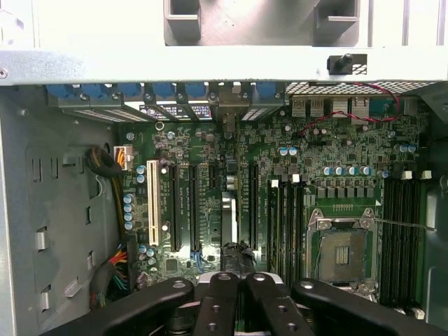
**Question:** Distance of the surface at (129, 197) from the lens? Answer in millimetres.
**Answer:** I'd estimate 280 mm.

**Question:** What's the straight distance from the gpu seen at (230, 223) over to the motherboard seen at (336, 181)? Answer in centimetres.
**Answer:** I get 13.6 cm.

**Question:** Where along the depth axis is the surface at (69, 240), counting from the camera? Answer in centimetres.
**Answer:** About 20.0 cm.

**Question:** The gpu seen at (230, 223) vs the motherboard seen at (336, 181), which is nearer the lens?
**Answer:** That's the gpu.

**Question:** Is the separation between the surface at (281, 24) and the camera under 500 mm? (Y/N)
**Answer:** Y.

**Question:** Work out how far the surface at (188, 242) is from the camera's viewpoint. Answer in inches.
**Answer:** 11.4 in from the camera.

